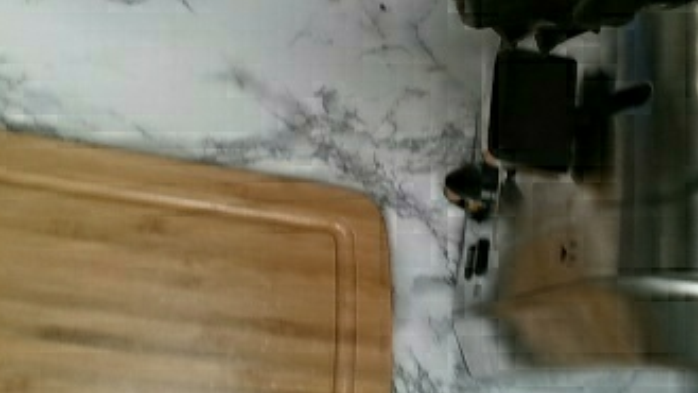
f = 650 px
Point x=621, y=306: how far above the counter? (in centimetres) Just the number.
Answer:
16.0
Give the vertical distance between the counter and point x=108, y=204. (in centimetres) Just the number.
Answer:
1.9
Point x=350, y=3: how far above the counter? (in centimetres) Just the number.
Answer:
0.0
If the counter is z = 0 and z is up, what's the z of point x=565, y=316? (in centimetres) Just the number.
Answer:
13.6
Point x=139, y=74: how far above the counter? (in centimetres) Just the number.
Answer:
0.0
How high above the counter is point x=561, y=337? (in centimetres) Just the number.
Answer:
12.9
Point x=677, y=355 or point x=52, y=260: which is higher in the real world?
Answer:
point x=677, y=355
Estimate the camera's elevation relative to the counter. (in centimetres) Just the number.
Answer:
32.6
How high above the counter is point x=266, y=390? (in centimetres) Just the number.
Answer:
1.8
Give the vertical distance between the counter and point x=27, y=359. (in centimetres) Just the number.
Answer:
1.9
